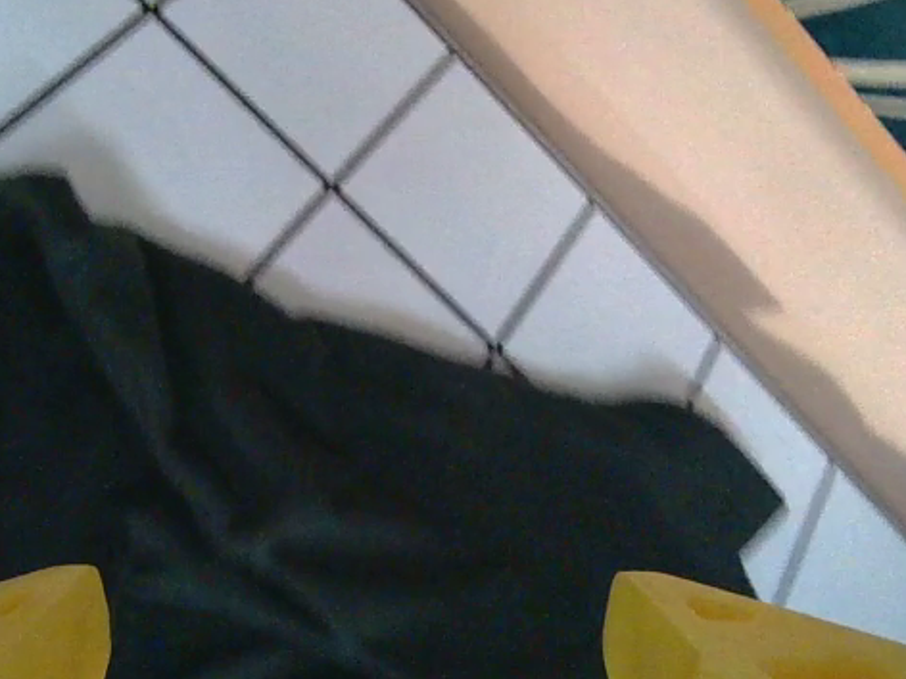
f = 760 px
How far is the black cloth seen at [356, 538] beyond where the jaws currently end, along the gripper axis? Measure in cm. Leave out the unit.
Answer:
15
